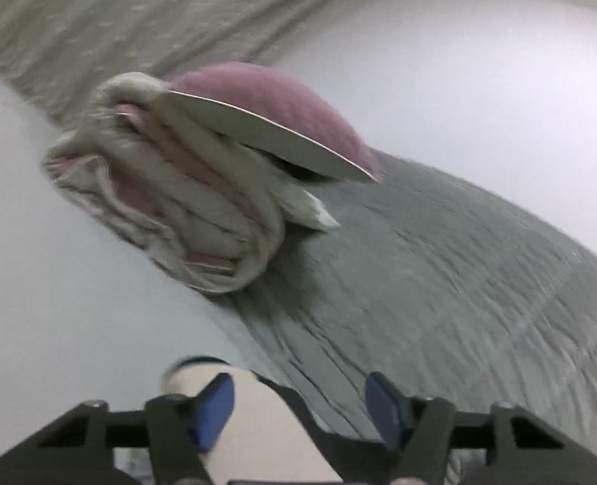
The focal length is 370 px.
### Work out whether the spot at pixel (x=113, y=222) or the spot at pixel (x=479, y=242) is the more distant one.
the spot at pixel (x=479, y=242)

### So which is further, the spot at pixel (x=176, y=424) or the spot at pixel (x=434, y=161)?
the spot at pixel (x=434, y=161)

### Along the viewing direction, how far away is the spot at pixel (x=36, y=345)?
0.221m

